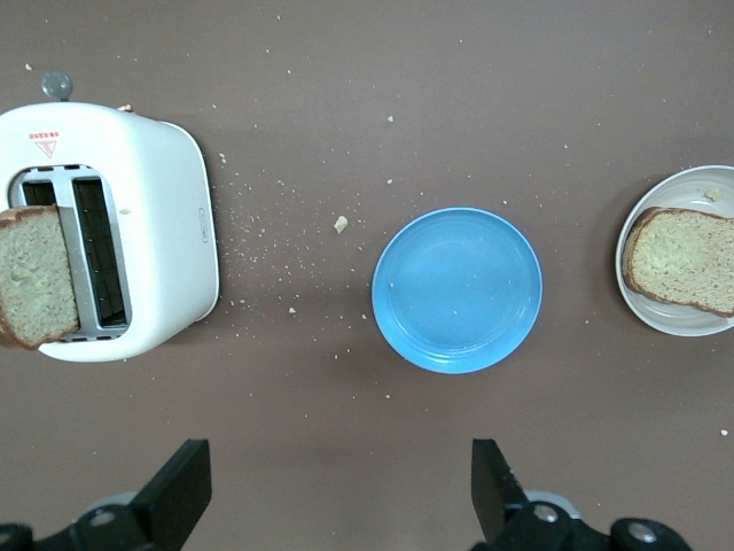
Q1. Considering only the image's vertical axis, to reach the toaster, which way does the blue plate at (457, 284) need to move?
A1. up

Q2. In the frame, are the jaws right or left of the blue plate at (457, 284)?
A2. left

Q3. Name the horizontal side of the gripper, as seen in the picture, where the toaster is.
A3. left

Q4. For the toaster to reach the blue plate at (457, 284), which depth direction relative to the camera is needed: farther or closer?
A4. farther

